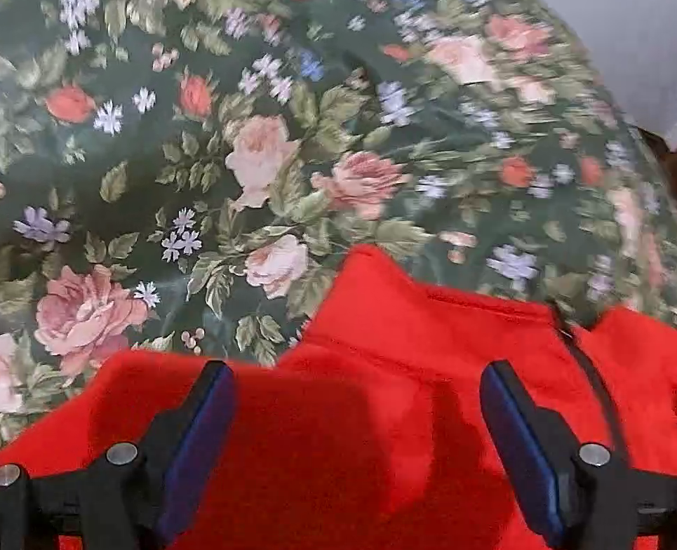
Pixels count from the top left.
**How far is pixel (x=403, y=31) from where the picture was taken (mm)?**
265

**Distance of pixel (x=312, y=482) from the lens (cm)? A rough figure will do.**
12

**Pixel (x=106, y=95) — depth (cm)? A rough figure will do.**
16

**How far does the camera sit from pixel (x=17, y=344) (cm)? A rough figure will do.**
17

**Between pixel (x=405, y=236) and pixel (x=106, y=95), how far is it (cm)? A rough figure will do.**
16

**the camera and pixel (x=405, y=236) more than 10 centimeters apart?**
Yes

